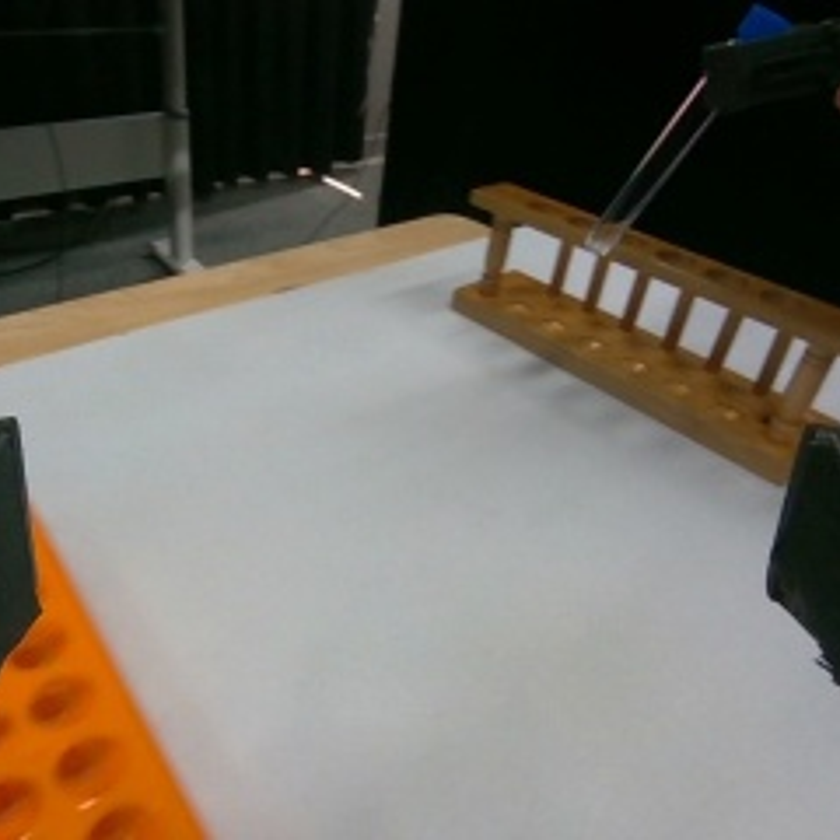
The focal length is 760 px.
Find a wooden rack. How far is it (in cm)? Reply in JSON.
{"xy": [729, 411], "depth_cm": 42.5}
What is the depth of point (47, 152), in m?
1.671
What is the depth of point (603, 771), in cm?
25.7
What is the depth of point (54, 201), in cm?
219.4
